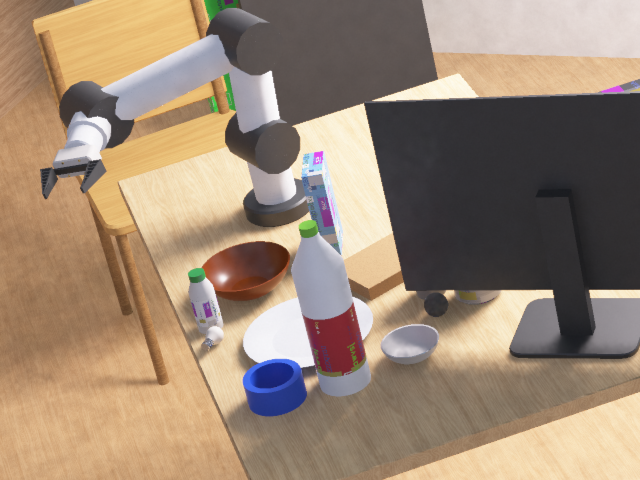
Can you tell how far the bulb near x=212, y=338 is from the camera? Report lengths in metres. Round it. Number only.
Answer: 4.0
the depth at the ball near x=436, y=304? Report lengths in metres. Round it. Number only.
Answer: 3.9
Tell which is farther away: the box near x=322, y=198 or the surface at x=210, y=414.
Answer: surface at x=210, y=414
